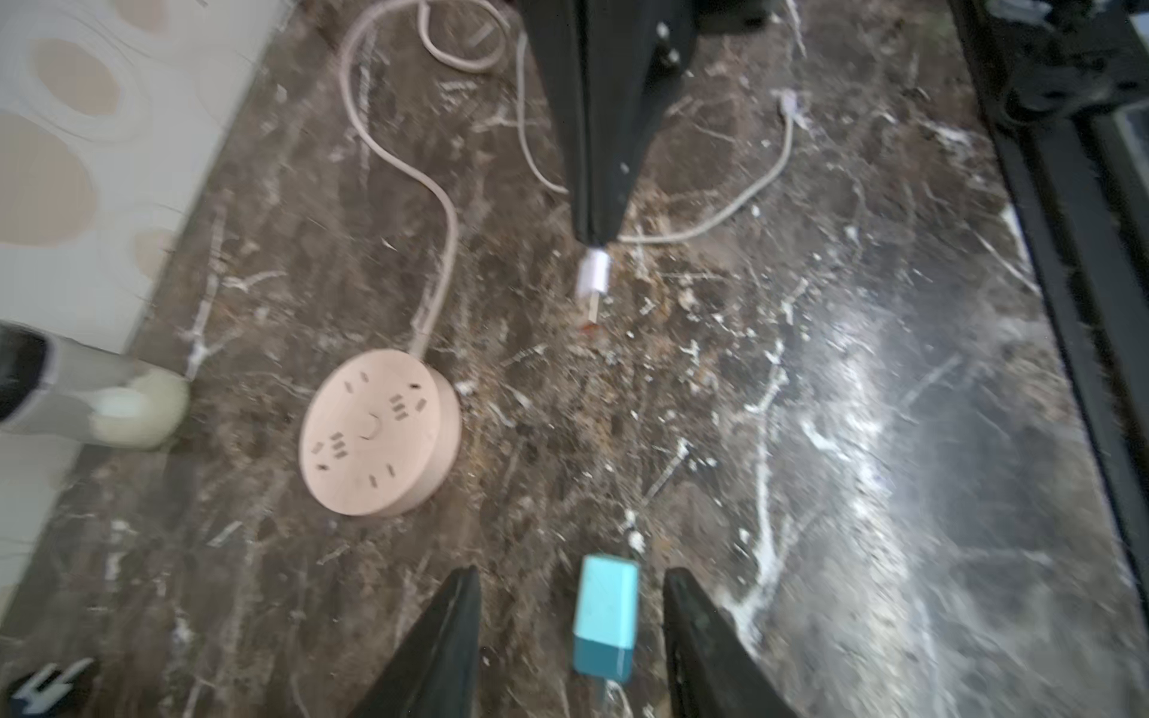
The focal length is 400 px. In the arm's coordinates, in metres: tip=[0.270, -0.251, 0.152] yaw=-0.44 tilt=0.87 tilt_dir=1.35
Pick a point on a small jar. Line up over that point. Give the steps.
Small jar: pixel (93, 392)
Spot straight below the gripper: (636, 551)
Offset right in the image ≈ -0.373 m
Offset up in the image ≈ 0.097 m
Image right, in the arm's axes = (cos(yaw), sin(yaw)) = (cos(-0.44), sin(-0.44)) = (0.905, -0.426)
Image up, in the arm's axes = (-sin(yaw), cos(yaw)) = (0.426, 0.905)
Move = offset right * image right + offset up * image up = -0.373 * (0.905, -0.426) + 0.097 * (0.426, 0.905) = (-0.296, 0.247) m
Target = tip + move = (0.270, -0.251) + (-0.296, 0.247) = (-0.026, -0.004) m
Length of the move = sqrt((-0.296)^2 + 0.247^2) = 0.386 m
Lined up before the move (within 0.02 m)? 0.386 >= 0.02, so no
